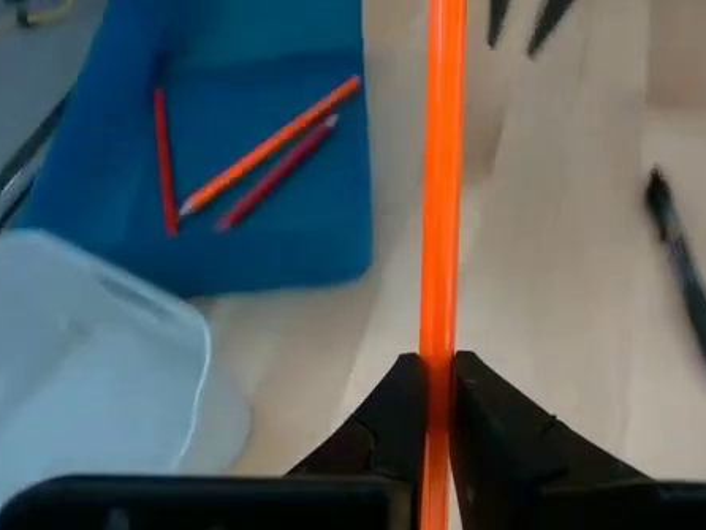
In the photo, the pencils at (255, 159) is found to the left of the gripper.
In the tool frame, the up-or-down offset from the tool line to the pencils at (255, 159) is 2.0 cm up.
The along-axis distance from the fingertips to the pencils at (255, 159) works out to 26.8 cm.
